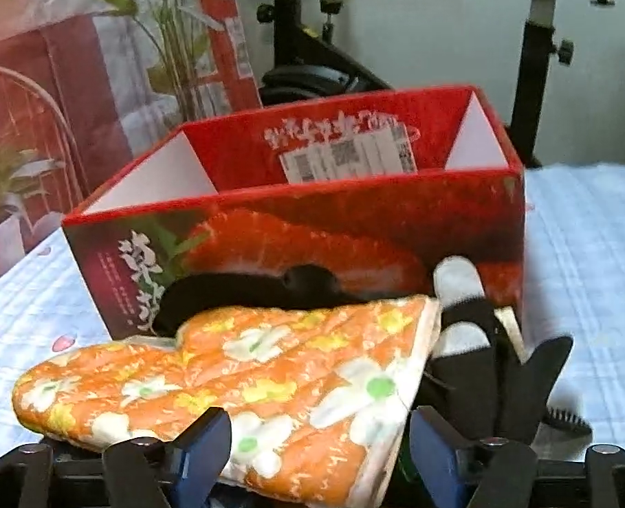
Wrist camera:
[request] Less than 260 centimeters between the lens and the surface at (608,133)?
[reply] Yes.
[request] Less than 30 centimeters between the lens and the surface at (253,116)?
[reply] No.
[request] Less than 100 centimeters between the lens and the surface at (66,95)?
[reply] Yes.
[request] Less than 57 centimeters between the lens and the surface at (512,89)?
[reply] No.
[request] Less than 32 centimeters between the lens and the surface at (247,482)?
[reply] Yes.
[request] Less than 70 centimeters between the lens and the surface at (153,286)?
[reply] Yes.
